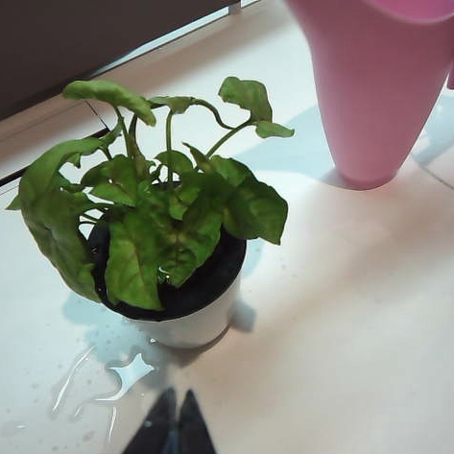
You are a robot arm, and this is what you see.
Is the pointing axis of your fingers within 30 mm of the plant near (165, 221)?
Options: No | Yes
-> No
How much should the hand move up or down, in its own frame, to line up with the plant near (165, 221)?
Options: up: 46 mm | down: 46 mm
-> down: 46 mm
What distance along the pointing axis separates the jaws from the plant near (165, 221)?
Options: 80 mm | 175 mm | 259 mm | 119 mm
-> 175 mm
